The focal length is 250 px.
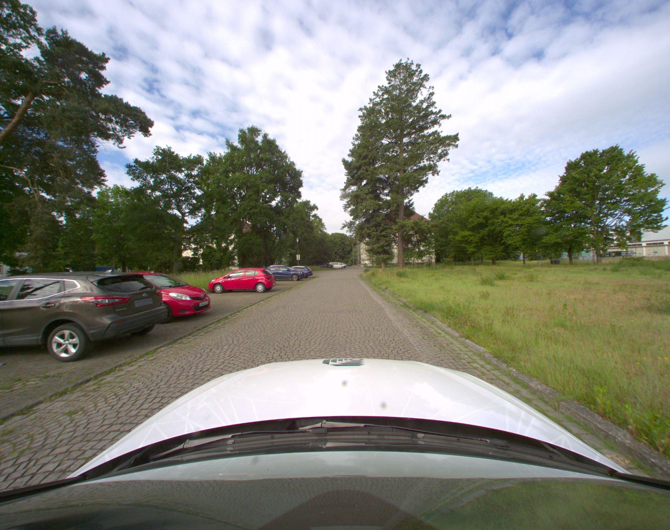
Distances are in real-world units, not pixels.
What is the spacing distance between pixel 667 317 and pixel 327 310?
795cm

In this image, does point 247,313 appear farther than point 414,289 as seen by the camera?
No

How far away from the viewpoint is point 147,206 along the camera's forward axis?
31.9 meters

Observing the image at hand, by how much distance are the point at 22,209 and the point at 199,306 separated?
2339cm

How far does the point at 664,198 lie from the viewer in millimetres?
20533

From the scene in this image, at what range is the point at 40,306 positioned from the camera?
14.4ft

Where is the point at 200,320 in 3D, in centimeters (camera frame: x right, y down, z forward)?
(-422, 171, 758)

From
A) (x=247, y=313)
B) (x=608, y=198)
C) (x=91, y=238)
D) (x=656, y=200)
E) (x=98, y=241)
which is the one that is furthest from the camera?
(x=98, y=241)

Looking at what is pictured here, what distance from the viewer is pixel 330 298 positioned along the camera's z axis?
1062cm

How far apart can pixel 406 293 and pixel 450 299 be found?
7.70 feet

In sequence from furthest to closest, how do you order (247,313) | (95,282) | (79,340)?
(247,313)
(95,282)
(79,340)

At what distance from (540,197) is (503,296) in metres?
34.0

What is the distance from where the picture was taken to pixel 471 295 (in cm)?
923

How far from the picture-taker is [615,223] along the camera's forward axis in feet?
78.0

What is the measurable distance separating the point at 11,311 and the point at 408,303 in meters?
9.43

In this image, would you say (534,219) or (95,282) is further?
(534,219)

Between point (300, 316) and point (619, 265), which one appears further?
point (619, 265)

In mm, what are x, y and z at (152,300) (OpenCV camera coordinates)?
(-4194, 807, 5607)

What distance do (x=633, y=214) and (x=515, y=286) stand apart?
787 inches

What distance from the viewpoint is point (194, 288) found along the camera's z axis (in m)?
8.35

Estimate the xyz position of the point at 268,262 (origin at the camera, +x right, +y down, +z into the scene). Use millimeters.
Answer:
(-17940, -304, 63173)

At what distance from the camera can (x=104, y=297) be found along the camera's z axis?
4627 millimetres

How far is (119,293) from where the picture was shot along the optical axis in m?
4.90
